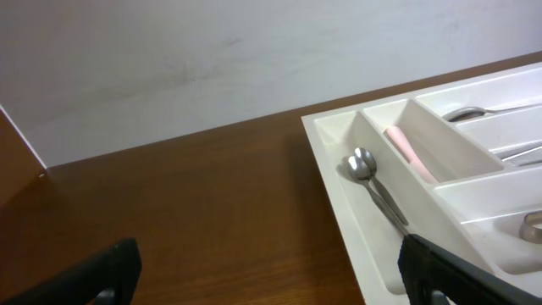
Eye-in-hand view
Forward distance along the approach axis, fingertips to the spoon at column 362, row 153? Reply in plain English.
The forward offset of the spoon at column 362, row 153 from the gripper's fingertips along the tool axis is 0.268 m.

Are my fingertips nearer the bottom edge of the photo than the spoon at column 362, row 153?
Yes.

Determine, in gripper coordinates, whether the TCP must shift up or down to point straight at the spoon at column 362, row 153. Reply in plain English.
In the gripper's own frame, pointing straight at the spoon at column 362, row 153 requires the gripper to move down.

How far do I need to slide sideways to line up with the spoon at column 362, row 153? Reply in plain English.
The left/right displacement of the spoon at column 362, row 153 relative to the tool tip is 0.123 m to the right.

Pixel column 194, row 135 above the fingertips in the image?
Yes.

